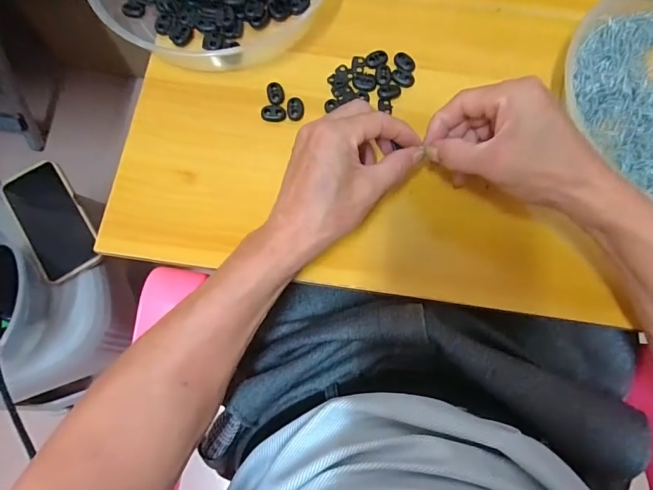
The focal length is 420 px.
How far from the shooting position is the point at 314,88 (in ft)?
1.272

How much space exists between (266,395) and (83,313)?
33.6cm

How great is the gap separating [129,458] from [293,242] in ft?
0.547

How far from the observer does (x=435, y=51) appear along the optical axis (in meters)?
0.412

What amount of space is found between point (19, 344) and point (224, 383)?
37.6cm

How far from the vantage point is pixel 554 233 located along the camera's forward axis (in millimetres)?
347

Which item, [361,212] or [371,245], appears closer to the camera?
[361,212]

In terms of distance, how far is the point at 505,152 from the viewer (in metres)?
0.288

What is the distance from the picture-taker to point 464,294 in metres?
0.347

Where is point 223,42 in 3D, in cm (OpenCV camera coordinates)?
(-9.8, -19.2, 39.5)

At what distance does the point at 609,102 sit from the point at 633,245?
0.528ft

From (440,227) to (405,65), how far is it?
0.157 meters

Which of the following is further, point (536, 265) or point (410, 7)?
point (410, 7)

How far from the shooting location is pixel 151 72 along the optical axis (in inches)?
14.99

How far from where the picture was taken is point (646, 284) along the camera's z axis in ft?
0.933

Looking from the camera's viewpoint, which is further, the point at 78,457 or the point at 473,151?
the point at 473,151

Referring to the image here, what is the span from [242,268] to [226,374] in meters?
0.077

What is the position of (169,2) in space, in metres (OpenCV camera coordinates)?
(-0.152, -0.236, 0.404)

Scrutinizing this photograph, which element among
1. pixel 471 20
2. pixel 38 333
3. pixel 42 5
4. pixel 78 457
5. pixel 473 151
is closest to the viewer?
pixel 78 457

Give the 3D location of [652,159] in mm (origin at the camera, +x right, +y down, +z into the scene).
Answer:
(278, -73, 355)

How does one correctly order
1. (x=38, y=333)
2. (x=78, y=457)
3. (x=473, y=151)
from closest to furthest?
(x=78, y=457), (x=473, y=151), (x=38, y=333)

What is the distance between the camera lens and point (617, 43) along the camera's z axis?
1.270ft

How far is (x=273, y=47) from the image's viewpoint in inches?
15.68
